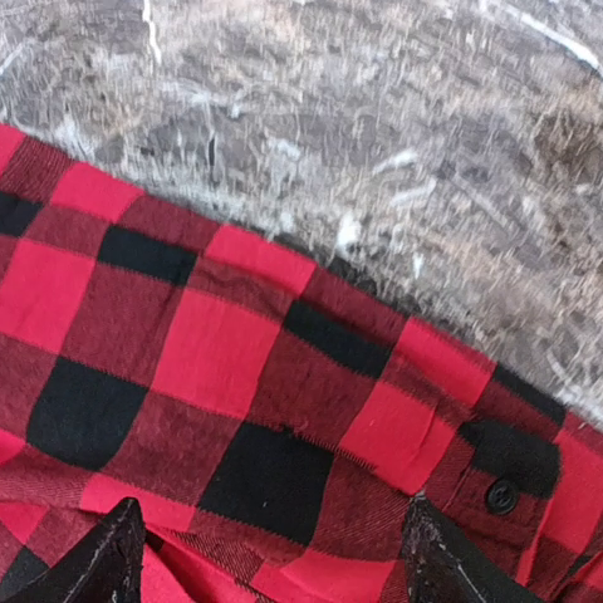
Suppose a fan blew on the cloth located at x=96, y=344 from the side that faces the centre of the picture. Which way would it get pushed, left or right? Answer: left
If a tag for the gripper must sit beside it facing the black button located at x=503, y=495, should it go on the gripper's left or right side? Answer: right
